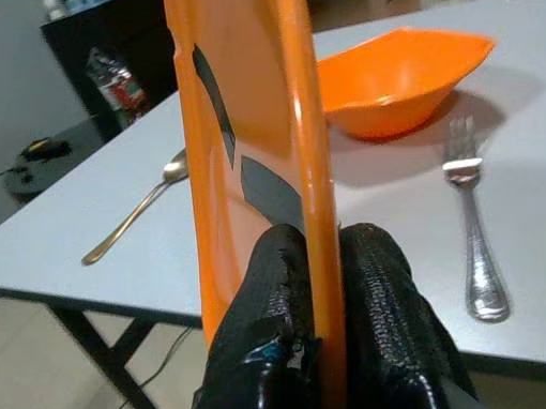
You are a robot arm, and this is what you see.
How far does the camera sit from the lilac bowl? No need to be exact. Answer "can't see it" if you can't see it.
can't see it
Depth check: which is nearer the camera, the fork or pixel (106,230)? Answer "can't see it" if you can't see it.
the fork
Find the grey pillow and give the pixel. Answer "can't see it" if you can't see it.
can't see it
